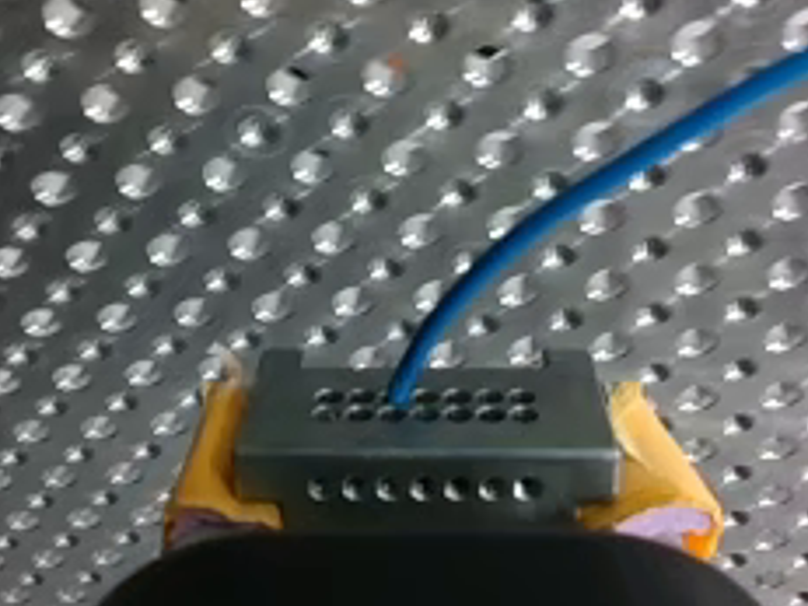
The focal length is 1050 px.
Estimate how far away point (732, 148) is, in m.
0.215
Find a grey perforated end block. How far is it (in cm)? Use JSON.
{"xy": [491, 457], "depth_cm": 10.7}
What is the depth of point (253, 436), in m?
0.111
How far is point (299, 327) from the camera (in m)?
0.258
